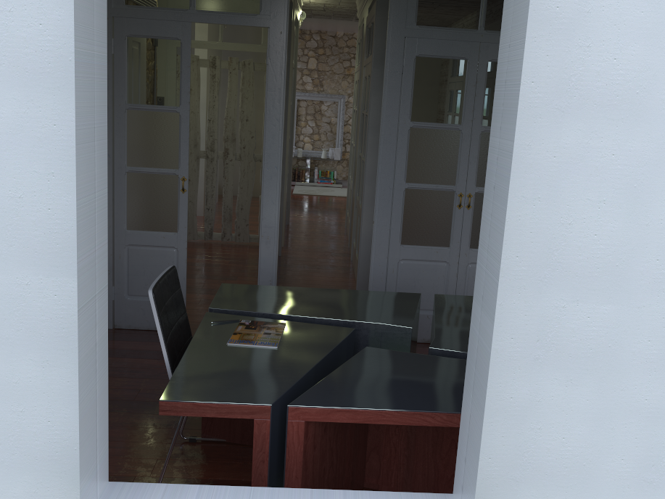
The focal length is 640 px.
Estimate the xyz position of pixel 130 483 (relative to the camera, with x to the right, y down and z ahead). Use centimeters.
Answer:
(-55, 63, 179)

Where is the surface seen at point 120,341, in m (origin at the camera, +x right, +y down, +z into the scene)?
(-1.46, 0.63, 4.51)

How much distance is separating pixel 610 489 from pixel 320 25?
1060cm

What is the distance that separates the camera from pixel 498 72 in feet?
5.04

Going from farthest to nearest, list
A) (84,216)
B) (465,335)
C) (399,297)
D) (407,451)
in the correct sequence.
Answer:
(399,297)
(465,335)
(407,451)
(84,216)

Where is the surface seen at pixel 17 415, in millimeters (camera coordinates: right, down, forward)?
(-833, 440, 1745)

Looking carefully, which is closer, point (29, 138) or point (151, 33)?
point (29, 138)

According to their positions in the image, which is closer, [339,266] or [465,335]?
[465,335]

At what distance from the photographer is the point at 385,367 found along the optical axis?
8.84 ft

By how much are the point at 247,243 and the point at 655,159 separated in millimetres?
6234

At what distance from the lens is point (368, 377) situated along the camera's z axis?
2589mm

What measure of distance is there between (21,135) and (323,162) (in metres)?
11.4

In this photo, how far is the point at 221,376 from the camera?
2.52 meters

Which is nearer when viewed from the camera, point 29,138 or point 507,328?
point 29,138

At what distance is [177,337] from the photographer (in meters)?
2.94

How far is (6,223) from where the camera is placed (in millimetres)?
1623

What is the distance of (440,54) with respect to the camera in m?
4.31

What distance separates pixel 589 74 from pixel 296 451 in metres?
1.61

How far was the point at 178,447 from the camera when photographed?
3.24 metres

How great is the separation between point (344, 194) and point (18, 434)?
33.1ft

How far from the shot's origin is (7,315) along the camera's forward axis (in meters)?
1.68

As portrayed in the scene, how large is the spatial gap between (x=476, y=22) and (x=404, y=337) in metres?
2.34

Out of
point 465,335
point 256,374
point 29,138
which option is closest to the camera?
point 29,138
